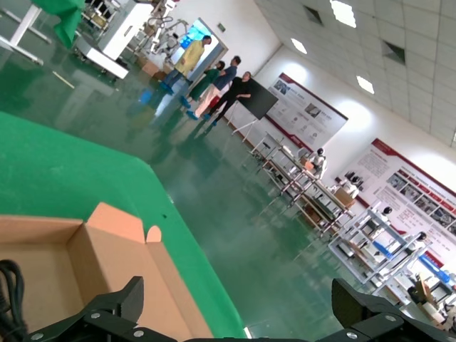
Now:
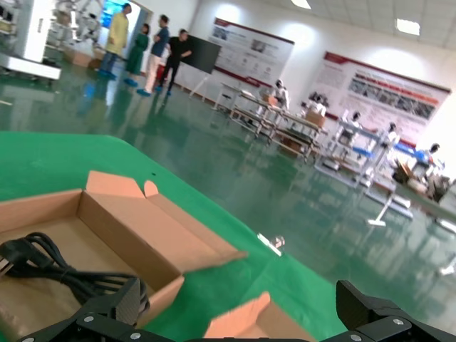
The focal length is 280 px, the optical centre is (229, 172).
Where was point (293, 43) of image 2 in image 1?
[346, 119]
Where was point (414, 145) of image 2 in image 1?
[441, 264]
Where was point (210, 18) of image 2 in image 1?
[277, 71]
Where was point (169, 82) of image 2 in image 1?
[219, 113]
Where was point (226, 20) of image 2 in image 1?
[291, 77]
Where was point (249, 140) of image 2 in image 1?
[272, 194]
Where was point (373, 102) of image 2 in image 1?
[409, 203]
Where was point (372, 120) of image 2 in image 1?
[402, 220]
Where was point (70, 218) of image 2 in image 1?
[59, 246]
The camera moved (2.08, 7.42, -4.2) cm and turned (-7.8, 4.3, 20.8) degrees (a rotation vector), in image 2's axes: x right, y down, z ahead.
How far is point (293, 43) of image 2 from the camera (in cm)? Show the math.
Same point in image 1: (346, 119)
Lens distortion: small
Corrected for the turn = (346, 119) rotated by (7.8, -4.3, -20.8) degrees = (294, 45)
Parallax in y = 45 − 43 = 2 px, too small to triangulate
Estimated depth ≈ 571.1 cm
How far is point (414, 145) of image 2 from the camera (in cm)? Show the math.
Same point in image 1: (441, 264)
Lens distortion: small
Corrected for the turn = (441, 264) rotated by (7.8, -4.3, -20.8) degrees = (418, 149)
Parallax in x = 418 − 414 = 4 px, too small to triangulate
Estimated depth ≈ 455.2 cm
